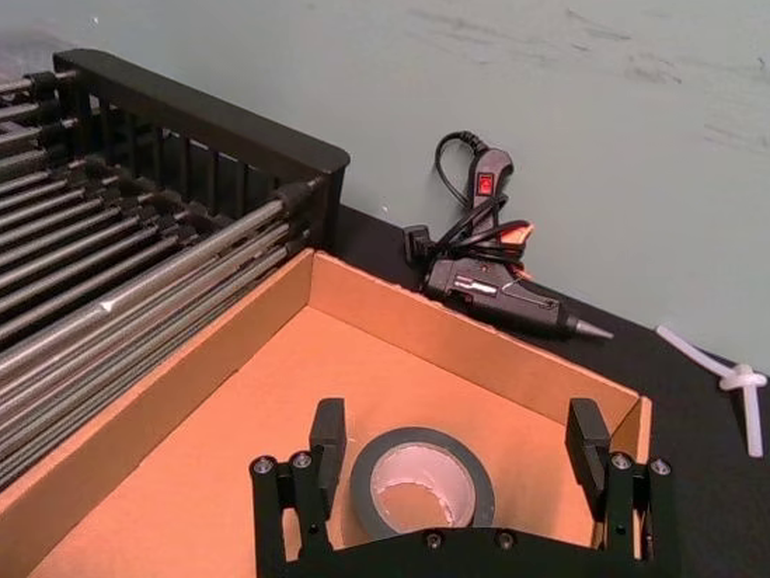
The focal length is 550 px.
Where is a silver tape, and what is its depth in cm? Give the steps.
Pixel: (421, 477)
Opposite edges: (351, 488), (485, 472)
Span in pixels = √((485 - 351)² + (488 - 472)²) = 135 px
Physical span ≈ 5.5 cm
Depth = focal length · physical span / span in pixels = 550 · 5.5 / 135 = 22.4 cm
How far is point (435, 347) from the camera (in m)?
0.308
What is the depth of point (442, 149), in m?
0.386
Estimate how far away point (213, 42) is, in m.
0.427
